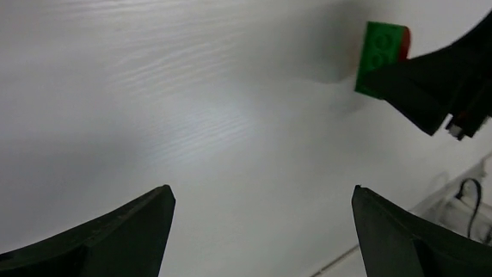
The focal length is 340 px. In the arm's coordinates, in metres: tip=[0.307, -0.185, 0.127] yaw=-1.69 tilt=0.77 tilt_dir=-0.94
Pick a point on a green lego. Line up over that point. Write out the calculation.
Green lego: at (387, 41)
Going straight down, the gripper lands at: (169, 127)
Gap right in the picture ≈ 0.182 m
Gap up in the picture ≈ 0.053 m
Picture right, in the arm's axes = (cos(yaw), sin(yaw)) = (cos(-1.69), sin(-1.69)) = (-0.119, -0.993)
Picture up, in the arm's axes = (-sin(yaw), cos(yaw)) = (0.993, -0.119)
Move = gap right × picture right + gap up × picture up = 0.182 × (-0.119, -0.993) + 0.053 × (0.993, -0.119) = (0.031, -0.187) m
New position = tip + move = (0.307, -0.185) + (0.031, -0.187) = (0.338, -0.372) m
Distance to move = √(0.031² + (-0.187)²) = 0.190 m
Already lined up (within 0.02 m)? 0.190 ≥ 0.02, so no
